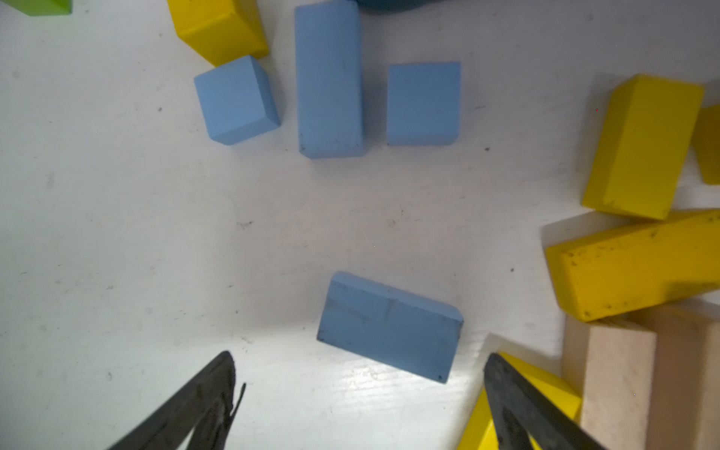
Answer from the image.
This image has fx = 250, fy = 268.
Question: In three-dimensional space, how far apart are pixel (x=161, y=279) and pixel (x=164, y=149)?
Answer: roughly 7 centimeters

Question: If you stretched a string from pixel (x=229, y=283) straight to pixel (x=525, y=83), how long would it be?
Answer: roughly 17 centimeters

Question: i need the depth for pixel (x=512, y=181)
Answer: roughly 12 centimeters

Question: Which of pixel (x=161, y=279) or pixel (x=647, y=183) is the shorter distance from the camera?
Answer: pixel (x=647, y=183)

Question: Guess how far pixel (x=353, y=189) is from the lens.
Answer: roughly 13 centimeters

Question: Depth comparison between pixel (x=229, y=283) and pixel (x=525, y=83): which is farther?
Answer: pixel (x=229, y=283)

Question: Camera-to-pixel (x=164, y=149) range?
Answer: roughly 14 centimeters

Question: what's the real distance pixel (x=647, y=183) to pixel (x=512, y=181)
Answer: roughly 5 centimeters

